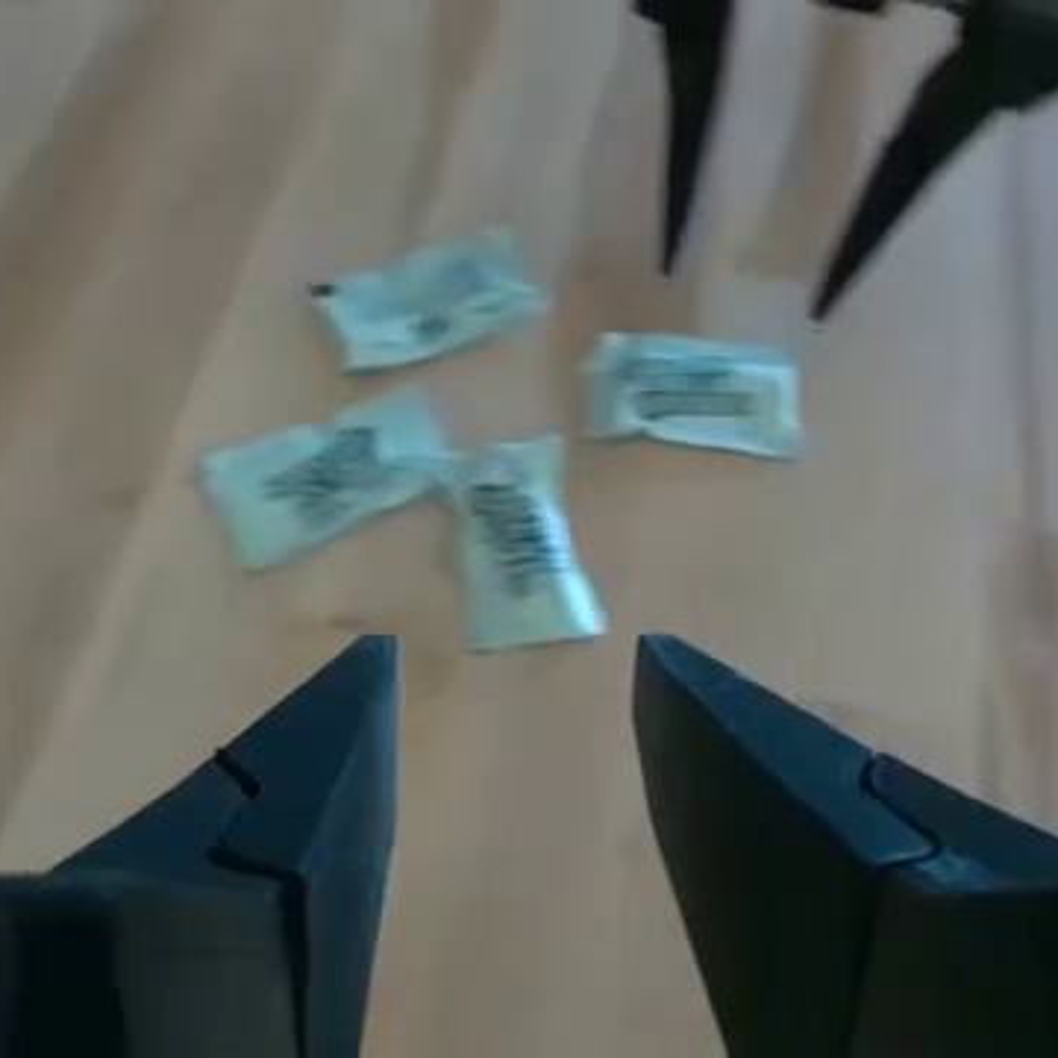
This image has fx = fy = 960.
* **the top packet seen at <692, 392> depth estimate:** 10.6 inches
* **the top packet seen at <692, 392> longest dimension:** 2.3 inches
